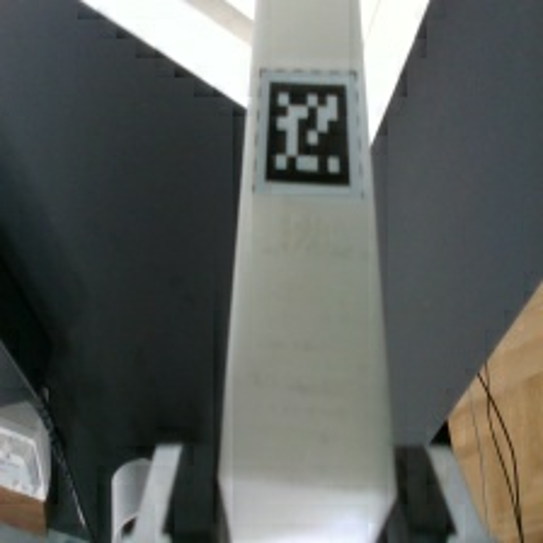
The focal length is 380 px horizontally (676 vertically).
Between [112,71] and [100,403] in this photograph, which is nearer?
[112,71]

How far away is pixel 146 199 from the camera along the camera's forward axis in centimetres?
27.5

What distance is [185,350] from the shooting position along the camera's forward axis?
34.0 centimetres

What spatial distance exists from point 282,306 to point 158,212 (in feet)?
0.72

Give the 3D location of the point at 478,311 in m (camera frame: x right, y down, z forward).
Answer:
(0.163, 0.020, 0.308)

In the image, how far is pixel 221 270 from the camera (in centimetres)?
29.9

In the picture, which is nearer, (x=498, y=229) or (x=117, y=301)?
(x=498, y=229)

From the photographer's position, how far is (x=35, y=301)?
322mm

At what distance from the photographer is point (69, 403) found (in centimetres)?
38.0

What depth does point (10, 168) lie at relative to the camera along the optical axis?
0.881 ft

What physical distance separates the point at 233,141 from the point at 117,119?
7.5cm

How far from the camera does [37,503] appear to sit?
16.46 inches

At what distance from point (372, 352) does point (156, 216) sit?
232 millimetres

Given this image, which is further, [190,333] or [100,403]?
[100,403]

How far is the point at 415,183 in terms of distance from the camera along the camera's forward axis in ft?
0.86

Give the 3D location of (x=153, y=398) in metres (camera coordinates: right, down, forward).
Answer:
(-0.117, 0.072, 0.371)

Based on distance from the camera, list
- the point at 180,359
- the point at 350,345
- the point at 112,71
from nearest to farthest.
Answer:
the point at 350,345 → the point at 112,71 → the point at 180,359

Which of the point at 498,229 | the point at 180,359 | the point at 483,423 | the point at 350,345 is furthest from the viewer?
the point at 483,423

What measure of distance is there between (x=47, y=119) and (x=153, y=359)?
14.5 centimetres

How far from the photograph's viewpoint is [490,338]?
320 millimetres

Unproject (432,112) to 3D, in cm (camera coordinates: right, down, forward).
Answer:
(9.8, -5.4, 24.0)

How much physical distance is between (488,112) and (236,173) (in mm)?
162

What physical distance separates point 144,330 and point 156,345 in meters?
0.01
